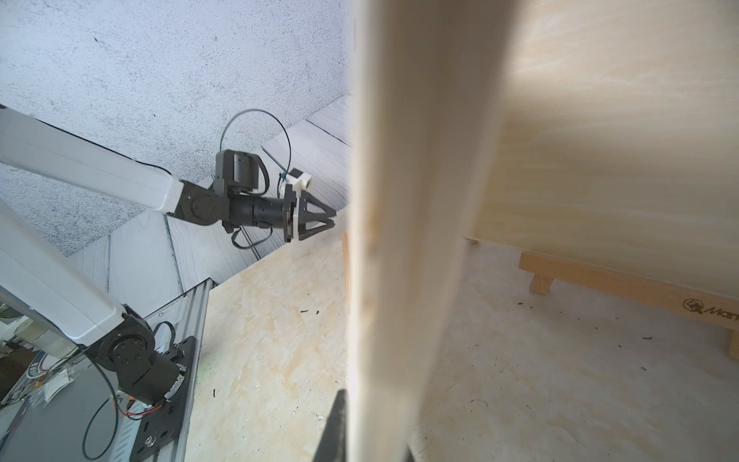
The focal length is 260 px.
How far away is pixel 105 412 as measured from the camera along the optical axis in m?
0.463

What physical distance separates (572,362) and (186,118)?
0.917 metres

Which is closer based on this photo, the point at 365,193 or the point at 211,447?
the point at 365,193

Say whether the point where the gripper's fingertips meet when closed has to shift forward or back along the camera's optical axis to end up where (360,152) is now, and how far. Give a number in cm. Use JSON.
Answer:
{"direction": "back", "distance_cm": 3.0}

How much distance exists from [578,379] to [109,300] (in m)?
0.591

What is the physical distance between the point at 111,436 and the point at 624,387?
69.2 centimetres

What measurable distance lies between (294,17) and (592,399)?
0.913 meters

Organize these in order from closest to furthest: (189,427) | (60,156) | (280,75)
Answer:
(60,156) → (189,427) → (280,75)

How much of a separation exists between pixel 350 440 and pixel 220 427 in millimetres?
395

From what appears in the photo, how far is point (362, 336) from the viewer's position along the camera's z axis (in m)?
0.068

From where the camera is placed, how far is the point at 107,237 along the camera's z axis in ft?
2.351

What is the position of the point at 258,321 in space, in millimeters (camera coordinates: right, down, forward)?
(-199, 134, 480)

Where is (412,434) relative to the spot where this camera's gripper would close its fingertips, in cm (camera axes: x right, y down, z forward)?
(4.8, 12.9, 16.7)

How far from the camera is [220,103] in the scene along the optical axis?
0.708 m

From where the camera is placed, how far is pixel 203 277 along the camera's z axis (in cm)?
65.7

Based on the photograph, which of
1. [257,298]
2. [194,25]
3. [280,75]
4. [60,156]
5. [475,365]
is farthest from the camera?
[280,75]

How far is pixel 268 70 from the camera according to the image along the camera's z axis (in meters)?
0.718

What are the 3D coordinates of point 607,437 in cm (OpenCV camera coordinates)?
(19.8, 14.7, 21.0)

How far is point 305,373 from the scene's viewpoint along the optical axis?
36.5 cm

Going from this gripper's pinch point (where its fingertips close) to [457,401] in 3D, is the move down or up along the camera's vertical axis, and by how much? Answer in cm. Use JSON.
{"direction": "down", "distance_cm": 10.1}

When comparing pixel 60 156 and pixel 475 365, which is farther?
pixel 60 156

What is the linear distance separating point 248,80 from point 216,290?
530mm

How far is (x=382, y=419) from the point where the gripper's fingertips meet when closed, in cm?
2.5

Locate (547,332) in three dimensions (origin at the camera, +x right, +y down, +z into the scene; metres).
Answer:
(0.201, 0.090, 0.284)

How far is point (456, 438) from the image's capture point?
24.6 cm

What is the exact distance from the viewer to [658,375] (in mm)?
226

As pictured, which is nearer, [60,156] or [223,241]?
[60,156]
